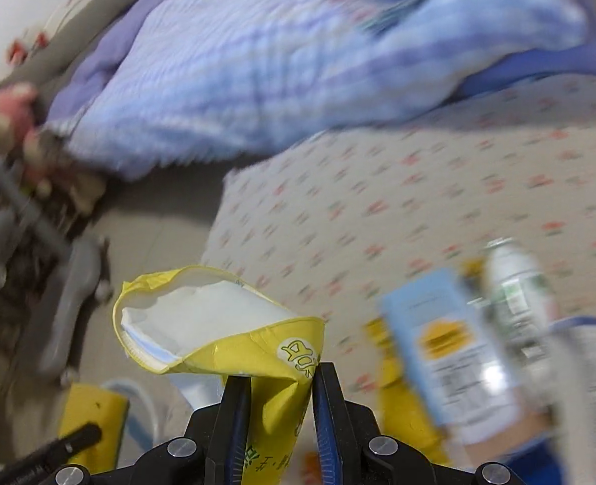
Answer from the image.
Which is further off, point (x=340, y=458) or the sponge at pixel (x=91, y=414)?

The sponge at pixel (x=91, y=414) is farther.

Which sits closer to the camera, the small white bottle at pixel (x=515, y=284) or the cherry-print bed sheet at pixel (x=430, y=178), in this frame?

The small white bottle is closer.

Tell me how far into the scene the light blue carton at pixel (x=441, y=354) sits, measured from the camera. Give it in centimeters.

Somewhere near 18.0 centimetres.

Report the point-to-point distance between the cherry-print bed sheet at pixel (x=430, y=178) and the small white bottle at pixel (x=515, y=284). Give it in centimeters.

About 14.5 centimetres.

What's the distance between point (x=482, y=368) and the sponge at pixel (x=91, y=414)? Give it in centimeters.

They're about 31.3 centimetres apart.

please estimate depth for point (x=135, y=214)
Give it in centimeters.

Close to 135.0 centimetres.

